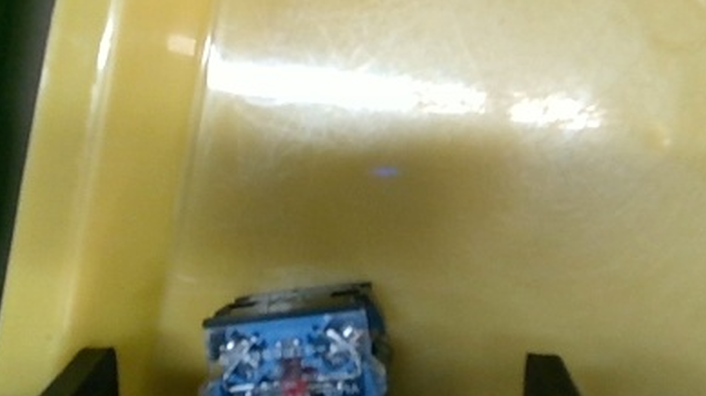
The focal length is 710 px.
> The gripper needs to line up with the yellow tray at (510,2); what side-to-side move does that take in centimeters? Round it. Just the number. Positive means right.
4
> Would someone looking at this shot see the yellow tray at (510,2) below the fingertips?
no
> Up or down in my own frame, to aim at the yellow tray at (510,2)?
up
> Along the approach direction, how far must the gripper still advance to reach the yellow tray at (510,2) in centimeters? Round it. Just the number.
1
